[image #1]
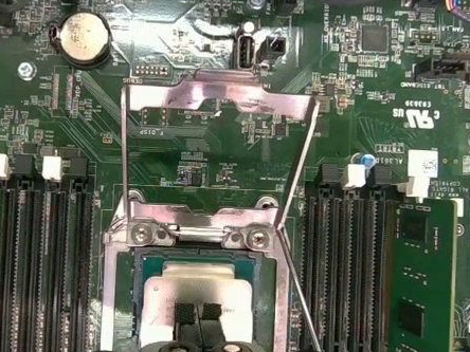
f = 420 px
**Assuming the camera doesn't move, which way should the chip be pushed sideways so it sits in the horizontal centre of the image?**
Left

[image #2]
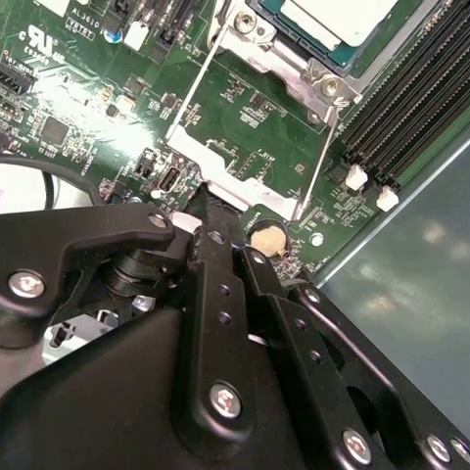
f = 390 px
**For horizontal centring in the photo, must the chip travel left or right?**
Right

